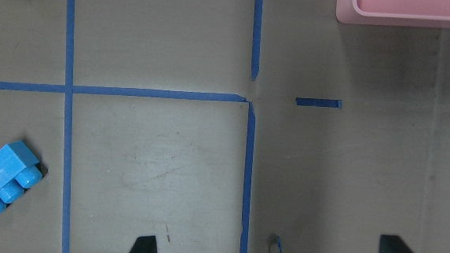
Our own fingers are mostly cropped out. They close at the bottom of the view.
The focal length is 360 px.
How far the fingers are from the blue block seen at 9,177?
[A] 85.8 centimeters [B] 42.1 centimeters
B
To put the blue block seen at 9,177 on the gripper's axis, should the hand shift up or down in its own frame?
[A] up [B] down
B
